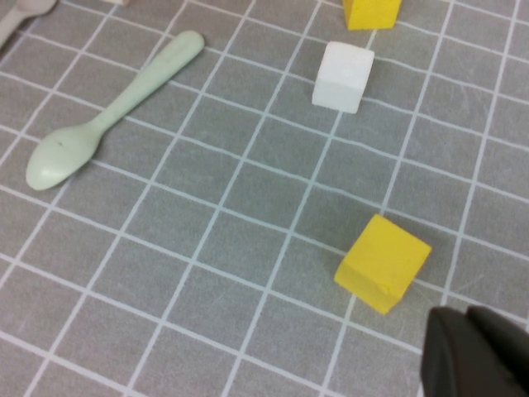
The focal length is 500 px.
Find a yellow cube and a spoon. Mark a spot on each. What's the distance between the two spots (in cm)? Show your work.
Yellow cube: pixel (386, 256), depth: about 26.4 cm
Spoon: pixel (67, 149), depth: about 31.1 cm
Gap in the image plane: about 19.5 cm
Depth gap = 31.1 - 26.4 = 4.7 cm
Distance = sqrt(gap in the image plane^2 + depth gap^2) = sqrt(19.5^2 + 4.7^2) = 20.1 cm
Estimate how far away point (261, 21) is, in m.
0.381
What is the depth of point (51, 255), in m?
0.298
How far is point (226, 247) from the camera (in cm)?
30.2
